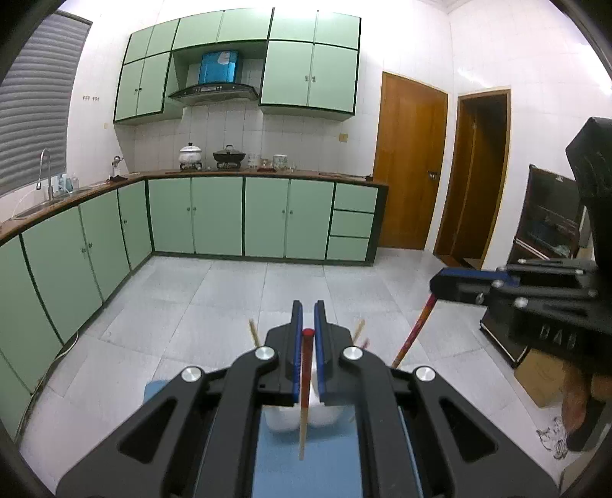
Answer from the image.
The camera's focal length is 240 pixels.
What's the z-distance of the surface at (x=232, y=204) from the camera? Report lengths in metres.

1.86

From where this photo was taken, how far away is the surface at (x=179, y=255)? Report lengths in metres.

2.03

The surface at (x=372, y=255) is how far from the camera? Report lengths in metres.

2.15

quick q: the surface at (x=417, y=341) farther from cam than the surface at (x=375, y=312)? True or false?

false

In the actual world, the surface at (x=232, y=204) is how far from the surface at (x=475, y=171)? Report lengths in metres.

2.77

